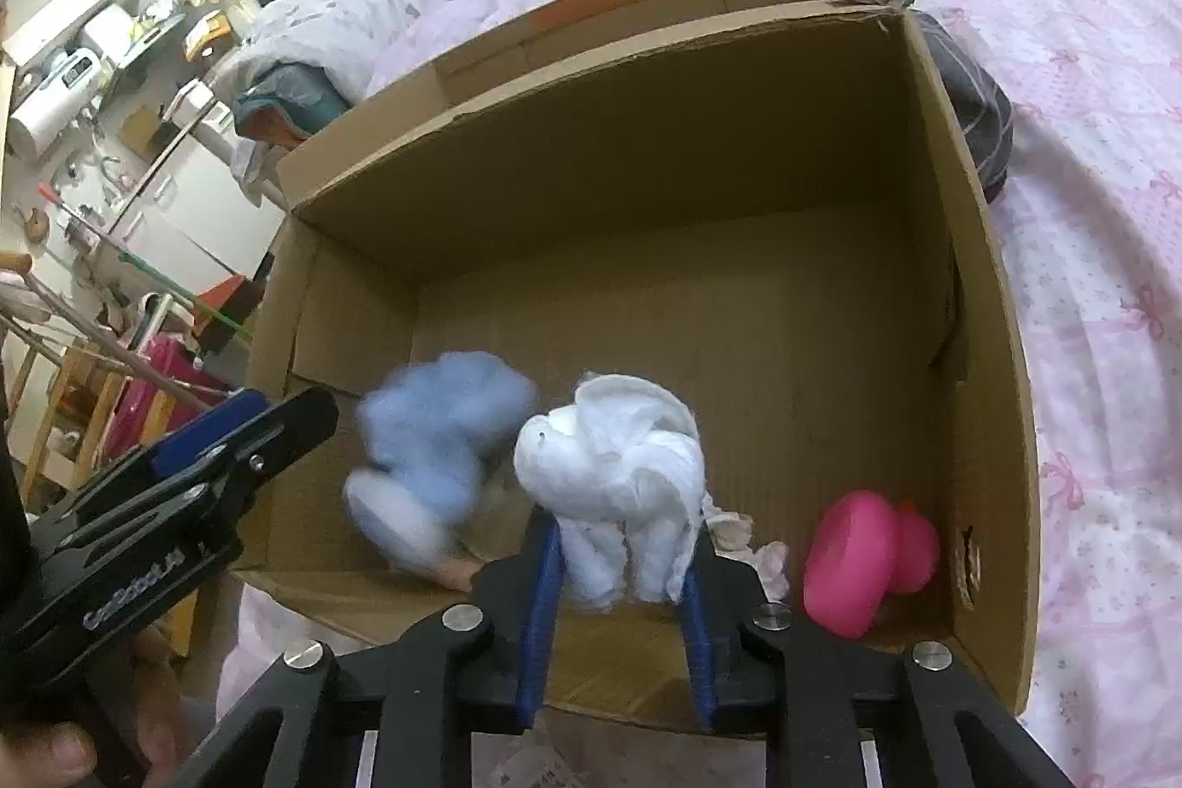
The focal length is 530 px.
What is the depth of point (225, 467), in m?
0.11
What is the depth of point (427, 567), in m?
0.22
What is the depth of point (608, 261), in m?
0.25
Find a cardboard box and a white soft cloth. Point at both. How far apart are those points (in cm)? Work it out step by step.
Cardboard box: pixel (742, 208), depth ≈ 21.8 cm
White soft cloth: pixel (618, 467), depth ≈ 10.0 cm
Gap in the image plane ≈ 10.8 cm
Depth gap = 21.8 - 10.0 = 11.8 cm
Distance = sqrt(gap in the image plane^2 + depth gap^2) = sqrt(10.8^2 + 11.8^2) = 16.0 cm
